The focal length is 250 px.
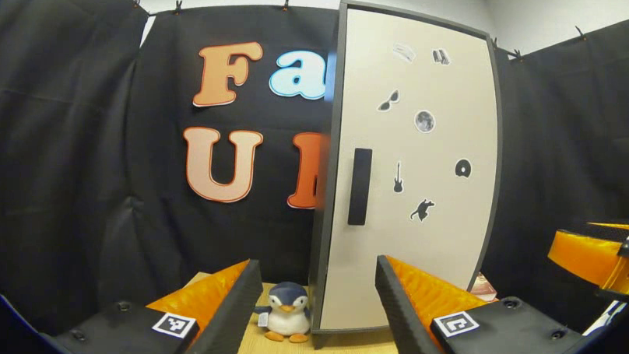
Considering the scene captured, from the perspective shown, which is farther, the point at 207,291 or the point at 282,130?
the point at 282,130

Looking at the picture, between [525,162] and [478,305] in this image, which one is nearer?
[478,305]

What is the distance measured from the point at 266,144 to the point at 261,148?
0.026 meters

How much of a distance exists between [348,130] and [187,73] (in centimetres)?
85.1

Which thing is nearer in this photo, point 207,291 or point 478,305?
point 478,305

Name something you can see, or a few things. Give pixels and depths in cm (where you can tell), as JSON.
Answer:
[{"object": "wall cloth", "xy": [61, 177]}, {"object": "closed cabinet door", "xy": [412, 177], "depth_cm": 43.3}, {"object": "penguin toy", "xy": [287, 311], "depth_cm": 54.0}]

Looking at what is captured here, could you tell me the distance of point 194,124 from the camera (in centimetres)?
89.8

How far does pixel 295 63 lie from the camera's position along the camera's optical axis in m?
0.912

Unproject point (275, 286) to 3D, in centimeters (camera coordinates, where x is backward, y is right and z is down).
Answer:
(-57.6, -9.7, 32.1)

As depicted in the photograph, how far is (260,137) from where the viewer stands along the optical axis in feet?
2.943

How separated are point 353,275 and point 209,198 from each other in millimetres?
674

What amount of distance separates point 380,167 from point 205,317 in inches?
15.44

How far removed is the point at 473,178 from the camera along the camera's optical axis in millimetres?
438

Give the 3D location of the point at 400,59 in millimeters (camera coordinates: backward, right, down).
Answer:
(-415, 170, -257)

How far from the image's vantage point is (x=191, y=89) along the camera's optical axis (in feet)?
2.897

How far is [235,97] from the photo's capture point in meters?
0.899

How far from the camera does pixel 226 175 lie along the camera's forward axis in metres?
0.905

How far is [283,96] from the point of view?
90.9 centimetres
